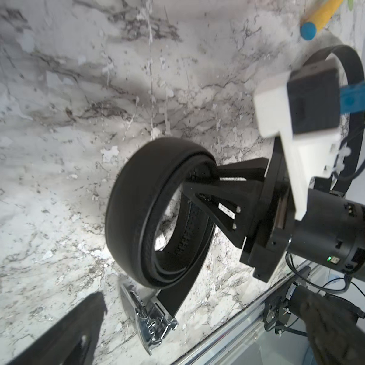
Question: right shift needed to reach the buckle at [150, 319]? (yes/no)
Answer: No

Question: Let me know the depth of the buckle at [150, 319].
Answer: It's about 21.5cm away.

Question: In the wrist camera, up or down from the end effector centerline, how far is the buckle at [150, 319]?
Answer: Just 12.6cm down.

